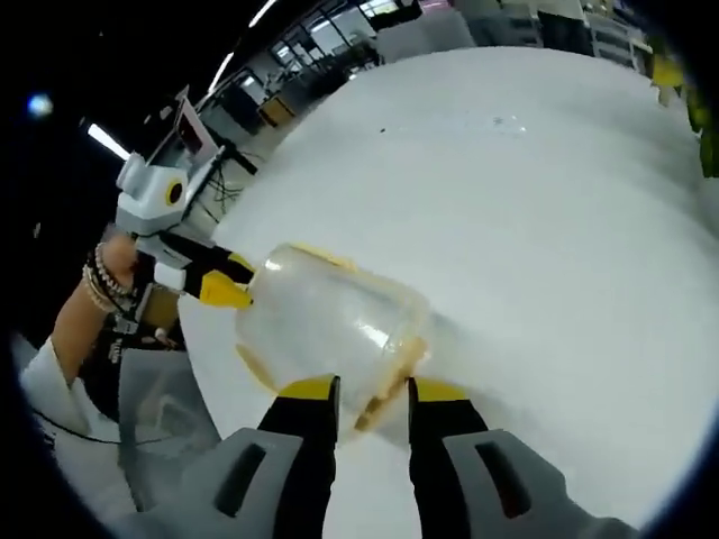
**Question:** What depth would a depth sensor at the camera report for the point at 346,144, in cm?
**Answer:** 42.9 cm

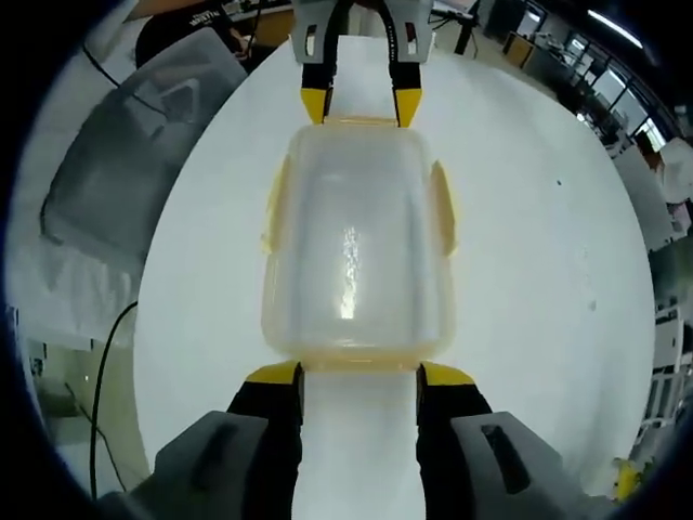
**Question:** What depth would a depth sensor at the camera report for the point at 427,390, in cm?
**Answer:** 8.0 cm

